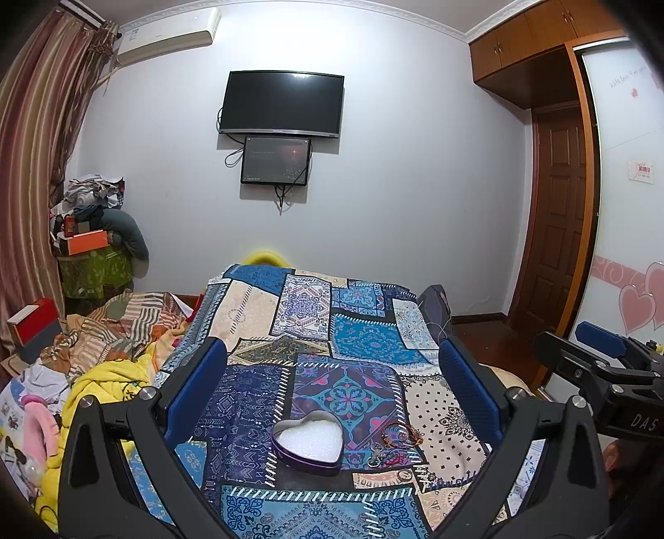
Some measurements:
Q: How long would a straight line from the patchwork bedcover at (340, 332) to the wall-mounted TV at (282, 104) be? Tell me briefly.
A: Just about 1.32 meters.
Q: Need depth of the point at (472, 154) from the camera. Tell me briefly.
A: About 1.58 meters from the camera.
Q: From the camera's point of view, which is nearer: the point at (357, 205) or the patchwork bedcover at (340, 332)? Tell me briefly.
A: The patchwork bedcover at (340, 332), by the look of it.
Q: Along the viewing direction, how far away is the point at (269, 114)? Answer in a sentence.
A: I'd say 1.28 meters.
Q: I want to know how far the point at (150, 345) is from the point at (357, 205). Tell me briefly.
A: About 1.36 meters apart.
Q: In this picture, how far from the camera is the wall-mounted TV at (282, 104)? Answer in a sentence.
A: It's 1.27 meters away.
Q: Tell me the distance from the viewpoint to the point at (358, 409). Tell me briefly.
A: About 0.37 meters from the camera.
Q: How far from the camera would you say the point at (150, 345) is? Answer in a sentence.
A: Its depth is about 0.56 meters.
